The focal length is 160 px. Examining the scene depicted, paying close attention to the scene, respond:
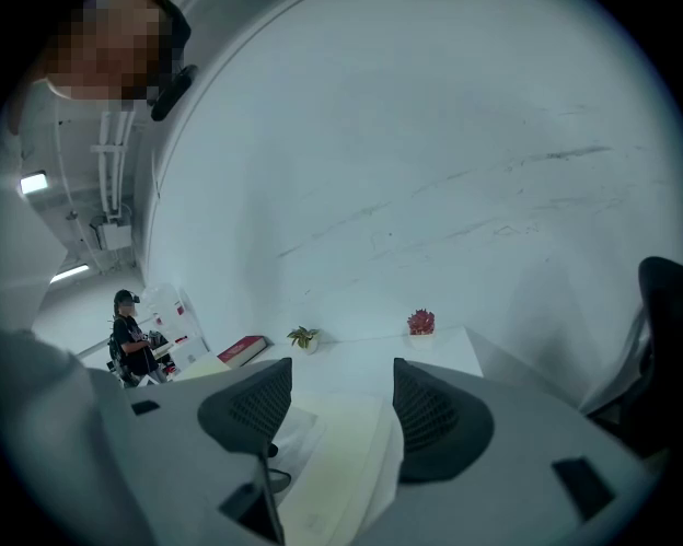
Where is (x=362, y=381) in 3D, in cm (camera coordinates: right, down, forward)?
(4.3, 21.6, 29.3)

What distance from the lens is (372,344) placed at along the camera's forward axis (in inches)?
15.82

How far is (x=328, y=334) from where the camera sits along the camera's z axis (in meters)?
0.479

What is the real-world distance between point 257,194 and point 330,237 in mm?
289

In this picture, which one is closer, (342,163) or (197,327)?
(342,163)

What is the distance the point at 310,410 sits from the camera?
0.832ft

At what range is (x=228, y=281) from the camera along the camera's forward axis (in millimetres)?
638

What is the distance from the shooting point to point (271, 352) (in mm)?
553

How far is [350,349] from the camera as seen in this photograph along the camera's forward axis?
16.38 inches

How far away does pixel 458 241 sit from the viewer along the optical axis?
28.7cm

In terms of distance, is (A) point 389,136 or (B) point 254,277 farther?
(B) point 254,277

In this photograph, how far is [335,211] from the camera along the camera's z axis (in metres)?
0.376

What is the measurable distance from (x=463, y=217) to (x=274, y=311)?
60.5 cm

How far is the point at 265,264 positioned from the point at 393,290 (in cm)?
40.1

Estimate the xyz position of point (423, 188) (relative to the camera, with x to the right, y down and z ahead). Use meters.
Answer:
(0.162, -0.169, 0.290)

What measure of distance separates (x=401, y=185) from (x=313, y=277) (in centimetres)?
31.0

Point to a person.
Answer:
(126,325)

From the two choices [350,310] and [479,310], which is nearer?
[479,310]
